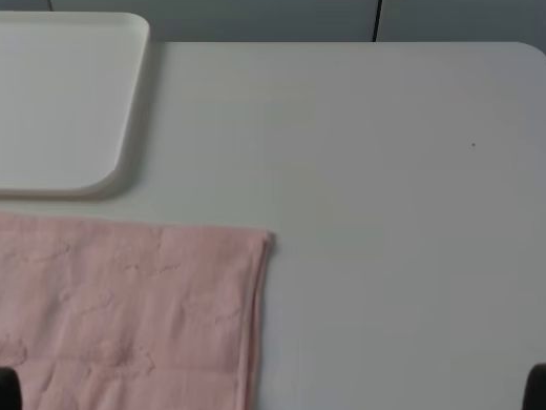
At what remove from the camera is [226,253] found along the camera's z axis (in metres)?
0.47

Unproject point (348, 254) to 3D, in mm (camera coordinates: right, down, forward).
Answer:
(55, 37, 473)

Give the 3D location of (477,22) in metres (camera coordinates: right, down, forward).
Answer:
(0.228, -0.203, 0.736)

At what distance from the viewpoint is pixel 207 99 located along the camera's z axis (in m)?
0.59

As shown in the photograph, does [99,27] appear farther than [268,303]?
Yes

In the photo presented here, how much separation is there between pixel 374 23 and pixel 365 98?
17.5 centimetres

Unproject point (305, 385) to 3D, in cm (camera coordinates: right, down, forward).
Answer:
(2.0, 11.3, 40.0)

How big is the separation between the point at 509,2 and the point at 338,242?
0.40 metres

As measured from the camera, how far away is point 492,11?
2.385 feet

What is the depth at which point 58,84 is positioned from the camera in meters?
0.60

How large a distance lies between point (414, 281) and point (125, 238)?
0.21 m

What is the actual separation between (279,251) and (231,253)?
36 mm

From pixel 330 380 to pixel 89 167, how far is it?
0.26 m

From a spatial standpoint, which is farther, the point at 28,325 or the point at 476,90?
the point at 476,90

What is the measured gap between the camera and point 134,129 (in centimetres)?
55.7

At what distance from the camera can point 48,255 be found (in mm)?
460

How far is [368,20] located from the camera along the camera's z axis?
0.73 meters

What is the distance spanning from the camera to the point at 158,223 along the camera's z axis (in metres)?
0.48

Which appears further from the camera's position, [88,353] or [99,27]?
[99,27]

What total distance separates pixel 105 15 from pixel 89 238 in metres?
0.29

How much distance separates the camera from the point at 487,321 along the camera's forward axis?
44.0 cm
